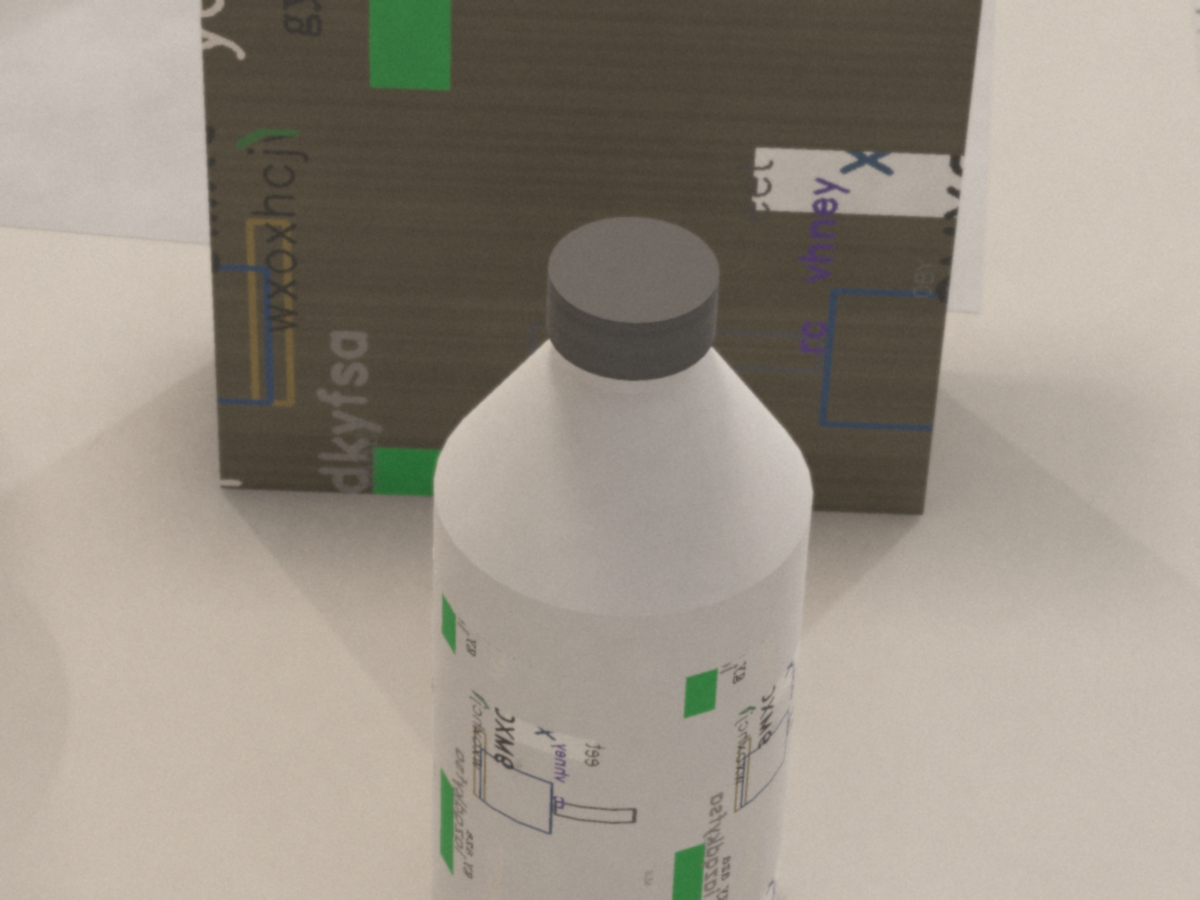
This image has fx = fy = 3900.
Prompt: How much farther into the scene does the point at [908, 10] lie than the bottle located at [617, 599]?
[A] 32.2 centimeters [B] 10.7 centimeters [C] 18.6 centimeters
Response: [B]

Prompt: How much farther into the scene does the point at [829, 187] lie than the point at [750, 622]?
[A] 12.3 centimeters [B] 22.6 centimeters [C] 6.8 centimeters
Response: [A]

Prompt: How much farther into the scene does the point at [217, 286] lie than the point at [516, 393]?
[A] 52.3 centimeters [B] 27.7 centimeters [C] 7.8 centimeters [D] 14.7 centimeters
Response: [D]

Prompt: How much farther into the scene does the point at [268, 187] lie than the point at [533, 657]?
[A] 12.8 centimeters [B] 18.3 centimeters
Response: [A]

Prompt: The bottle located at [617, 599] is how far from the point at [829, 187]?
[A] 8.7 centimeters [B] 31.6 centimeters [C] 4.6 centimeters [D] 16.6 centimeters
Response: [D]

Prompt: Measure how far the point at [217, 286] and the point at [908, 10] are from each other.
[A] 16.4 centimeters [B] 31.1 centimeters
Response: [A]

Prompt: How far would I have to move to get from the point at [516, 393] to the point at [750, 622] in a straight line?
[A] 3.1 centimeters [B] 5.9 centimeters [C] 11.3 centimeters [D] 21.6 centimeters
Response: [B]

